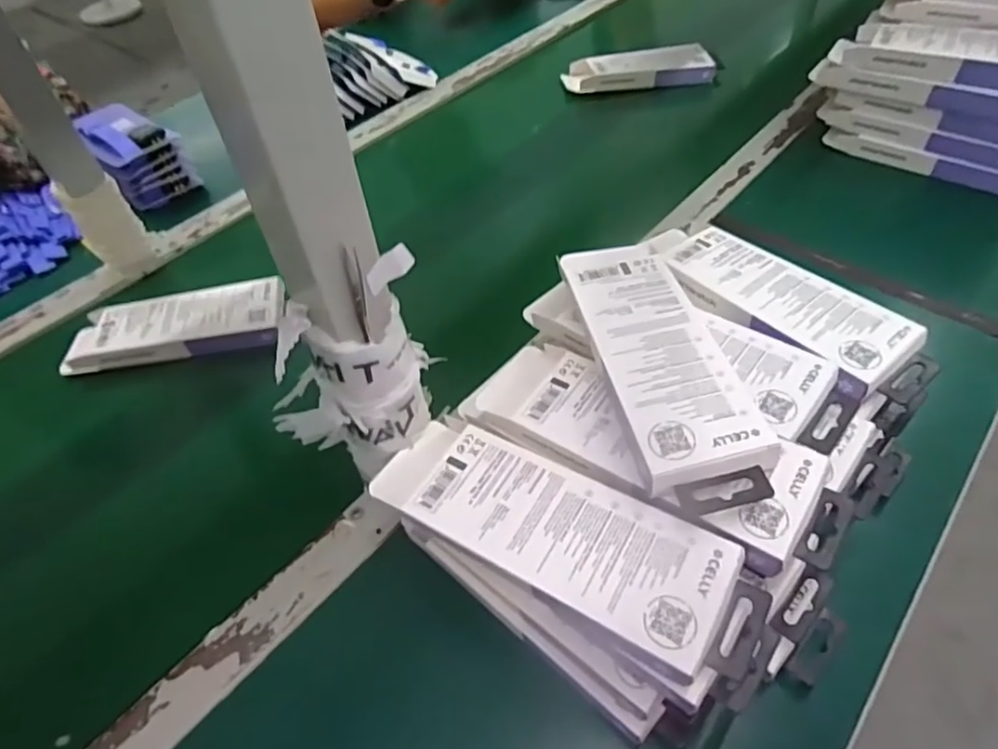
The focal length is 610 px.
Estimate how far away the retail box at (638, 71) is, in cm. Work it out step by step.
Edges: (560, 77), (716, 62)
Actual span: about 22.7 cm
Span in the image = sqrt((716 - 560)^2 + (77 - 62)^2) = 157 px
Distance = focal length * actual span / span in the image = 610 * 22.7 / 157 = 88.2 cm
